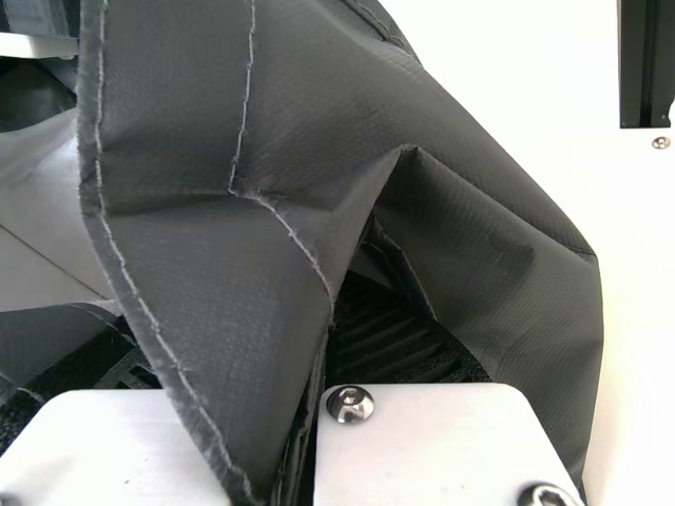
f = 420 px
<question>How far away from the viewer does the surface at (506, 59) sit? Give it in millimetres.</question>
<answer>403</answer>
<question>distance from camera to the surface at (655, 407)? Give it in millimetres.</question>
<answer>297</answer>
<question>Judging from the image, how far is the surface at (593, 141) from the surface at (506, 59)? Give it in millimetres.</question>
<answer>124</answer>
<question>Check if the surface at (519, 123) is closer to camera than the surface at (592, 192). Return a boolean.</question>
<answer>false</answer>
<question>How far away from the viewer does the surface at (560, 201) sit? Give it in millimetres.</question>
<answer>408</answer>
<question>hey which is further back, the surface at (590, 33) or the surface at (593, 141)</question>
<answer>surface at (593, 141)</answer>
